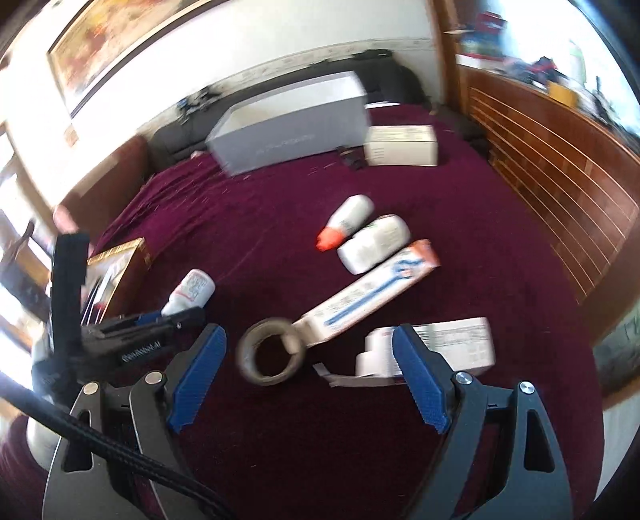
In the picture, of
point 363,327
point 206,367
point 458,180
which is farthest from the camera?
point 458,180

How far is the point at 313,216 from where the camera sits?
0.991 feet

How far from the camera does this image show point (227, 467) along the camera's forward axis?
134 millimetres

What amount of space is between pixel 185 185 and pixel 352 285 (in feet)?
1.643

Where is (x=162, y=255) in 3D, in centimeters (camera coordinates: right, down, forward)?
(-23.4, -1.3, 35.0)

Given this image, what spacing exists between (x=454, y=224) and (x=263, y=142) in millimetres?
333

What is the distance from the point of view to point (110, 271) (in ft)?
1.071

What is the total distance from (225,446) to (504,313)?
250 mm

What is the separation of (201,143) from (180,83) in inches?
22.08

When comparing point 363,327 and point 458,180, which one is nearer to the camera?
point 363,327

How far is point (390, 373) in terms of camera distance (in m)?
0.129

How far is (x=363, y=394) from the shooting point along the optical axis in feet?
0.506

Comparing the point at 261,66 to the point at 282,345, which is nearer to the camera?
the point at 282,345

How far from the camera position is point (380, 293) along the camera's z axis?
0.187 m

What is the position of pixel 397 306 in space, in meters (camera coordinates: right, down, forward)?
(0.074, 0.035, 0.193)

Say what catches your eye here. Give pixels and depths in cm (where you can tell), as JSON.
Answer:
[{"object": "orange-capped bottle", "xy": [345, 221], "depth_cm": 25.0}, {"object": "white jar", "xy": [374, 243], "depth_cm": 21.2}, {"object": "tape roll", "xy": [271, 351], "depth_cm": 19.8}, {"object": "white carton", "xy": [444, 345], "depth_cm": 12.8}, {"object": "wooden wall panel", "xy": [560, 192]}, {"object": "long toothpaste box", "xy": [371, 289], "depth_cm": 19.2}]

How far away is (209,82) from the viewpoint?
124.6 cm

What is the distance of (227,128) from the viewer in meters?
0.455
